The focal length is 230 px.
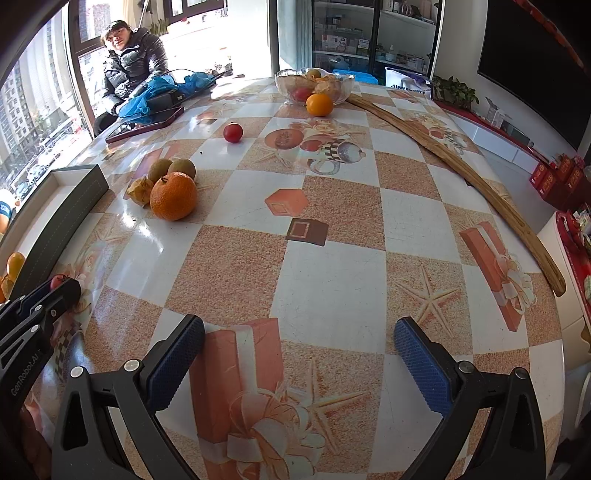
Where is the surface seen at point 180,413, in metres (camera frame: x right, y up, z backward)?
(-0.060, -0.081, -0.082)

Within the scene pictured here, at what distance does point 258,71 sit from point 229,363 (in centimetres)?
153.5

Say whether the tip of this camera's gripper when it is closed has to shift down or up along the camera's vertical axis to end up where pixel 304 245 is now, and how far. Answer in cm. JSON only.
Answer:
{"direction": "up", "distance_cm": 4.1}

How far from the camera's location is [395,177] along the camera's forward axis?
7.37 inches

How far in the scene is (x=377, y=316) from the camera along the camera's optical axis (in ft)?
0.380

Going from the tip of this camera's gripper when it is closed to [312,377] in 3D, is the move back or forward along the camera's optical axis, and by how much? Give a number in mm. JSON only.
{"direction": "back", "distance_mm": 31}

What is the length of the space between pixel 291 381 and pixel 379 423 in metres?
0.050

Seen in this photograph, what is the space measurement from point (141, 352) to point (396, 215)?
19.5cm

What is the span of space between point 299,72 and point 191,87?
0.233 meters

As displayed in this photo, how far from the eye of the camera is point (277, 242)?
0.144 meters

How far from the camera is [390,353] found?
0.103 m

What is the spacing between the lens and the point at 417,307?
117mm

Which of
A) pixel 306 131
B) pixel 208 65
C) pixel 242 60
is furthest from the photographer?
pixel 242 60

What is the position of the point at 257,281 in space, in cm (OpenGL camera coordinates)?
(-2.3, -1.7, -12.8)

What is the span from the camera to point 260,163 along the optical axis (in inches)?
7.68

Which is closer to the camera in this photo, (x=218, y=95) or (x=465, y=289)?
(x=465, y=289)

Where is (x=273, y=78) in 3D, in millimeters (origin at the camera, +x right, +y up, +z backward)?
(-59, 415, -426)

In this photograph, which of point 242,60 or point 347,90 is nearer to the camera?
point 347,90

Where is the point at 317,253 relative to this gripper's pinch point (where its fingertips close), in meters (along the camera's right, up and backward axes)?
(0.011, 0.036, -0.010)

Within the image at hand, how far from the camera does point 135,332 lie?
10.5 centimetres

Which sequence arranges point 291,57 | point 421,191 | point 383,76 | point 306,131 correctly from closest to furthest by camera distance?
point 421,191, point 306,131, point 291,57, point 383,76

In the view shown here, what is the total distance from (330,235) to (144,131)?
1.182ft

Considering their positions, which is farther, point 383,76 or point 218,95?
point 383,76

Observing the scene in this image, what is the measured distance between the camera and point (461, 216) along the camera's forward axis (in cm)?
16.2

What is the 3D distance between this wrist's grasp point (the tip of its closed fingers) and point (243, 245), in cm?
5.5

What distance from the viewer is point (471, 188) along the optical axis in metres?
0.186

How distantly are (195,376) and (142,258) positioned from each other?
3.63 inches
